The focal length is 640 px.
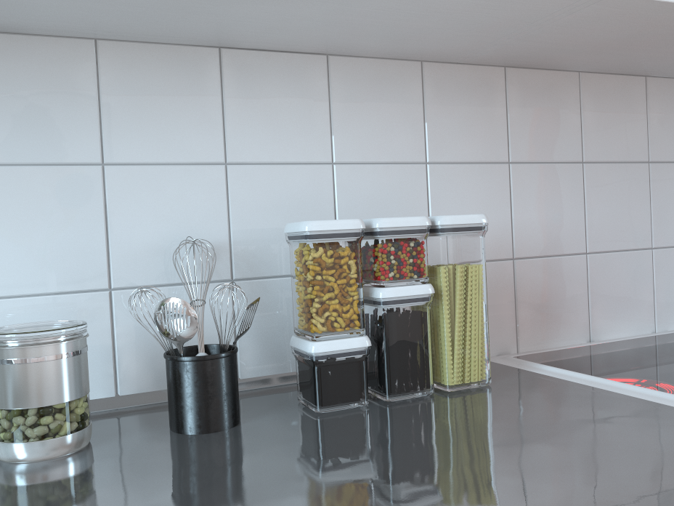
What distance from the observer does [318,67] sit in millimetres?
1091

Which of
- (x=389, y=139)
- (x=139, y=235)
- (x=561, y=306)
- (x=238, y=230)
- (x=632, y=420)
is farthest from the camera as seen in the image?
(x=561, y=306)

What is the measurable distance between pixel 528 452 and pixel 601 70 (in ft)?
3.08

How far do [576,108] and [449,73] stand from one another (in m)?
0.31

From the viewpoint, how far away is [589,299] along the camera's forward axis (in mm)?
1338

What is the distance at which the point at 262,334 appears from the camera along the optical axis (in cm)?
105

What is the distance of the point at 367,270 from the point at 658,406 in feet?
1.37

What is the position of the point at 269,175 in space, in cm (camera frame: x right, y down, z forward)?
(-11, -13, 105)

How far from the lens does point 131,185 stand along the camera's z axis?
0.97 m

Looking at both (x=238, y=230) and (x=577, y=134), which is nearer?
(x=238, y=230)

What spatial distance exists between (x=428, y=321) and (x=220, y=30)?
1.72ft

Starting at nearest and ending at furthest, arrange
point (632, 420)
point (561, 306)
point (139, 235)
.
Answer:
point (632, 420) → point (139, 235) → point (561, 306)

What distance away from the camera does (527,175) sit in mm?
1272

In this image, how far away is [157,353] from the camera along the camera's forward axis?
98cm

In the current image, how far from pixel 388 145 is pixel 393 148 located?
1 centimetres

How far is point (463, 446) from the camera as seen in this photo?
0.71 meters

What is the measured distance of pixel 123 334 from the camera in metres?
0.96

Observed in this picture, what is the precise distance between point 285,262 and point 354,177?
193 mm

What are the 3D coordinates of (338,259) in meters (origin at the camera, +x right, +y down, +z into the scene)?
(0.00, 0.01, 0.87)

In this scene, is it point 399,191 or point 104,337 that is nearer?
point 104,337

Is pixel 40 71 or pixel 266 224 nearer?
pixel 40 71

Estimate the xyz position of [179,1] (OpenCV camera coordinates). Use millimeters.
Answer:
(-201, -322, 821)

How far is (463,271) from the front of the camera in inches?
37.8
